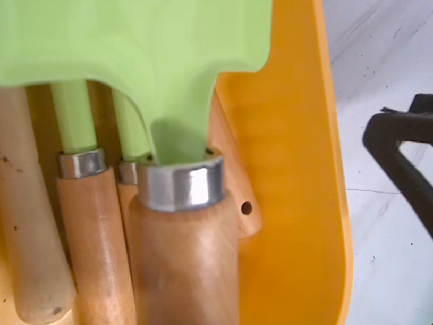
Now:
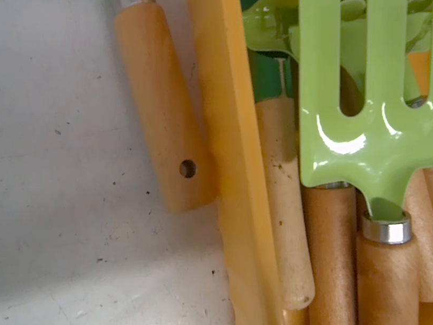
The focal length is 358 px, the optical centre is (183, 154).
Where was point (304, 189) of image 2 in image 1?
[50, 183]
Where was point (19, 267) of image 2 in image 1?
out of view
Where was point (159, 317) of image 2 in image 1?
out of view
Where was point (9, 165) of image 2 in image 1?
out of view
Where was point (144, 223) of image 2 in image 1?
out of view
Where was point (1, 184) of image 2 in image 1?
out of view
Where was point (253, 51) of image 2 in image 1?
out of view
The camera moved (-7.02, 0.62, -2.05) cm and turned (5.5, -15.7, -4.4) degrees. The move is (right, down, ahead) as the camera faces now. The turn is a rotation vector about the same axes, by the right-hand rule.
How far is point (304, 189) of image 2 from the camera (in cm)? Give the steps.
In image 1: (50, 183)
Lens distortion: small
Corrected for the turn = (50, 183) rotated by (-5.5, 15.7, 4.4) degrees = (150, 209)
Disparity in x = 150 - 304 = -154 px
Pixels from centre = 150 - 183 = -33 px
Depth = (focal length * move right - pixels from centre * move ahead) / disparity = (358 * (-7.02) - (-33) * (-2.05)) / (-154) = (-2513.16 - 67.65) / (-154) = -2580.81 / (-154) = 16.8 cm
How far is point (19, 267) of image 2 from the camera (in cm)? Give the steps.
In image 1: out of view, so can't triangulate
Depth ~ 14.3 cm
